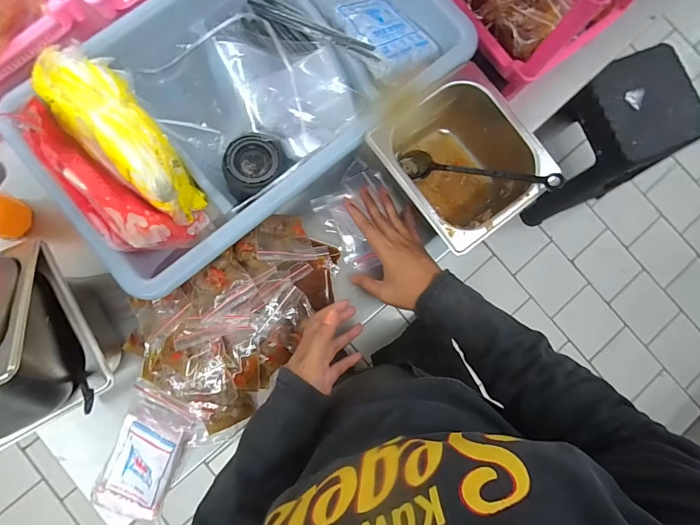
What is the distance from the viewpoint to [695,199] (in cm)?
145.0

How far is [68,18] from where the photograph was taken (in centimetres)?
50.2

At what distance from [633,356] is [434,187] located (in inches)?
51.18

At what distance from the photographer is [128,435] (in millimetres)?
446

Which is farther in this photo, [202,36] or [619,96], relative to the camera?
[619,96]

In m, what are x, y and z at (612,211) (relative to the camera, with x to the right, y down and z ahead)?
(0.965, -0.188, 1.395)

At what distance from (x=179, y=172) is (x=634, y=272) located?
160.5 cm

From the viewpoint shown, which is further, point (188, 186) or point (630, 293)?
point (630, 293)

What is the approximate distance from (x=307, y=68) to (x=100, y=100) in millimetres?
246

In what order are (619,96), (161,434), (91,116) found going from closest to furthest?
(91,116) → (161,434) → (619,96)

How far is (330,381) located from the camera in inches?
16.56

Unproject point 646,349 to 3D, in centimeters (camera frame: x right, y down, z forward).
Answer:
(106.4, 31.1, 136.1)

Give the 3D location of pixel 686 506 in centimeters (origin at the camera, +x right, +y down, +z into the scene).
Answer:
(19.7, 14.3, 22.3)

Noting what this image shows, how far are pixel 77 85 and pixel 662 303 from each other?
1763 mm

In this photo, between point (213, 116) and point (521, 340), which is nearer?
point (521, 340)

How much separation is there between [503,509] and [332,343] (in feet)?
0.86

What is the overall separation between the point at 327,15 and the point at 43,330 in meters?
0.49

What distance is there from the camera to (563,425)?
1.120ft

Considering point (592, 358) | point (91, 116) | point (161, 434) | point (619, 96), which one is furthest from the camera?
point (592, 358)

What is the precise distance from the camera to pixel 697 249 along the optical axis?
143.8cm

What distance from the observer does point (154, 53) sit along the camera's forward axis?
18.44 inches

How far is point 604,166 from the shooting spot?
3.392 feet

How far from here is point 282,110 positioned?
47.4cm
